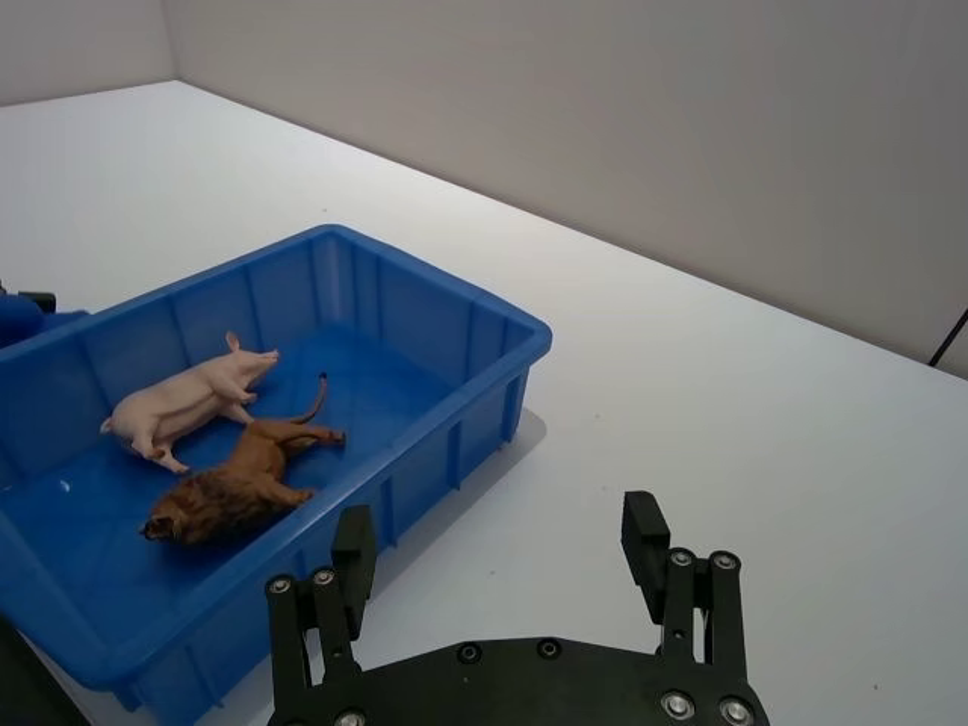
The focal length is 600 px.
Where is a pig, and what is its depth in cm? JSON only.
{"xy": [162, 412], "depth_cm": 29.8}
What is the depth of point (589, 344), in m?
0.430
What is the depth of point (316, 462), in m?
0.320
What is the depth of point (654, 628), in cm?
26.5
